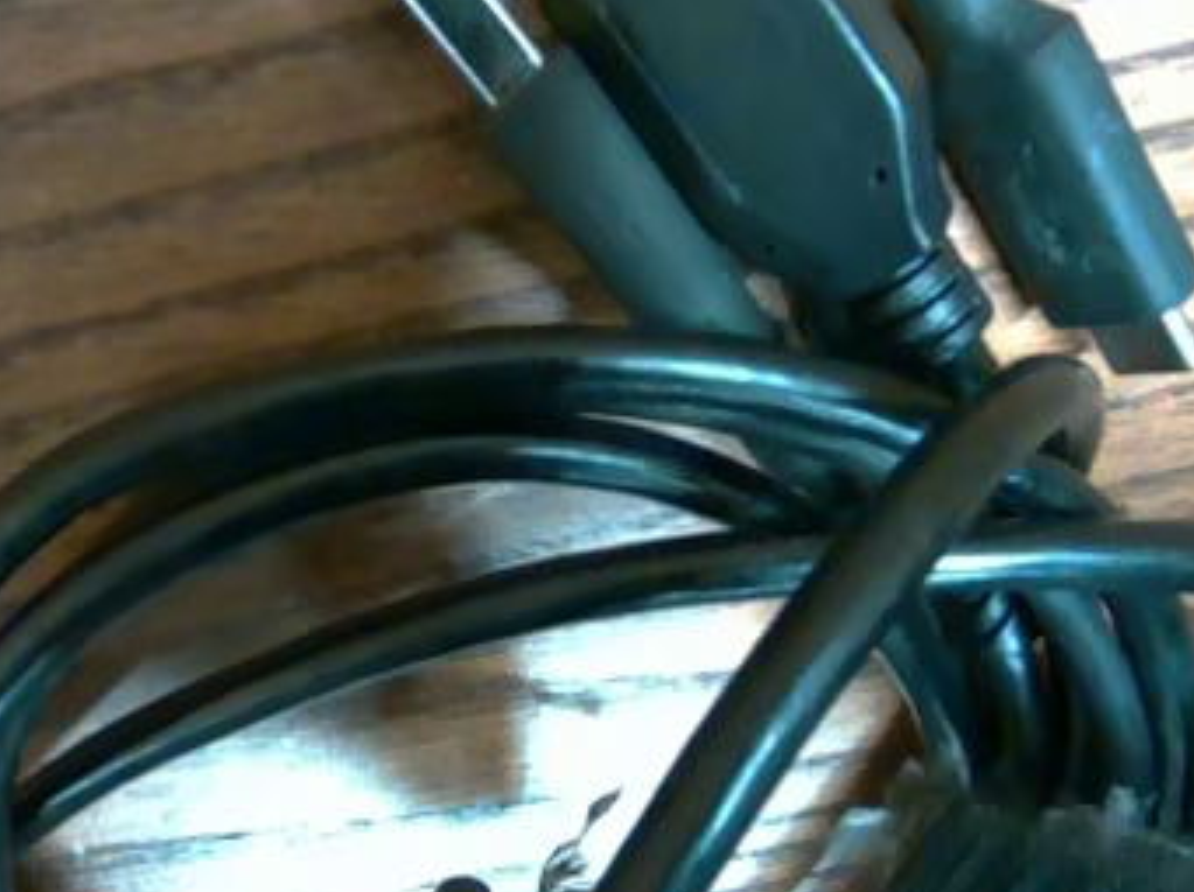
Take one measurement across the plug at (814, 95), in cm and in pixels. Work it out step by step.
Actual size ≈ 1.7 cm
Edge pixels: (684, 194), (902, 30)
Size in pixels = sqrt((902 - 684)^2 + (194 - 30)^2) = 273 px
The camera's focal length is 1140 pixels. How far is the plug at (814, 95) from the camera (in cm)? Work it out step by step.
Distance = focal length * actual size / size in pixels = 1140 * 1.7 / 273 = 7.1 cm
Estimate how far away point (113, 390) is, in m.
0.09
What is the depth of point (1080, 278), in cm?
8.6
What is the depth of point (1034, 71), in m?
0.08
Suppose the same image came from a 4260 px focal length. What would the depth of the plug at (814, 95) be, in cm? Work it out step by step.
Distance = focal length * actual size / size in pixels = 4260 * 1.7 / 273 = 26.5 cm
